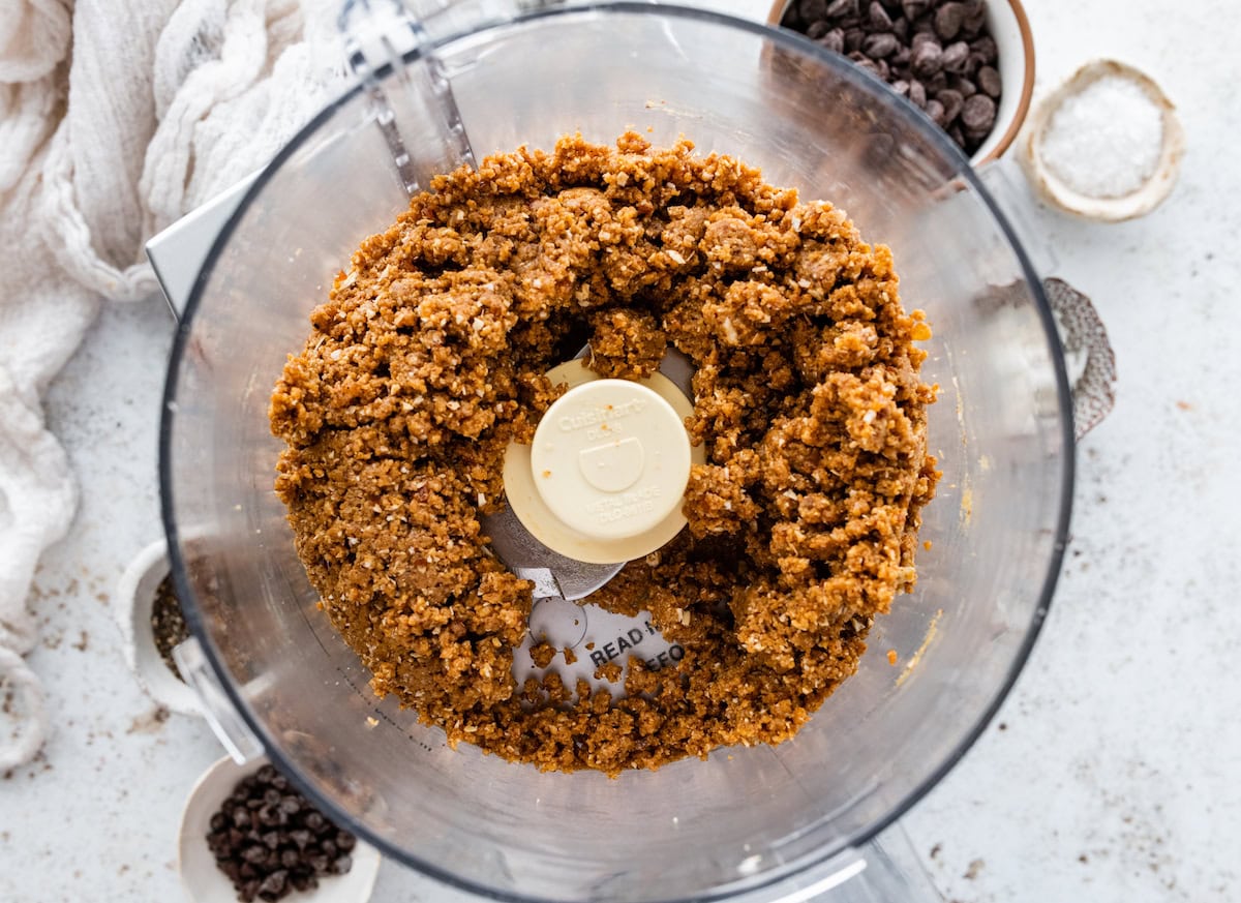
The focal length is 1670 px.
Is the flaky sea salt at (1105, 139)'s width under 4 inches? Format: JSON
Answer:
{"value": true}
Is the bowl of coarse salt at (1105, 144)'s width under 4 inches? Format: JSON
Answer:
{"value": true}
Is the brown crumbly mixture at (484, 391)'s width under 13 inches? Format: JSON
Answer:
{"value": true}
